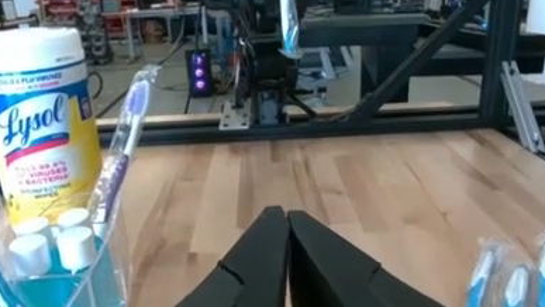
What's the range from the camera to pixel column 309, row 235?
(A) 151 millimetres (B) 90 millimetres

(B) 90 millimetres

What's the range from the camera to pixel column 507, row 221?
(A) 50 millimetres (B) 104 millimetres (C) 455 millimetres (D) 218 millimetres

(C) 455 millimetres

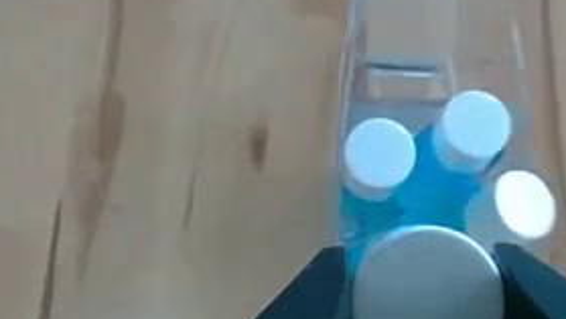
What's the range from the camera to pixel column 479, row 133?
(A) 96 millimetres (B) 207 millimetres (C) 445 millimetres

(B) 207 millimetres

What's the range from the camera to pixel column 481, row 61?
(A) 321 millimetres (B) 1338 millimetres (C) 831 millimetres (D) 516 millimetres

(A) 321 millimetres

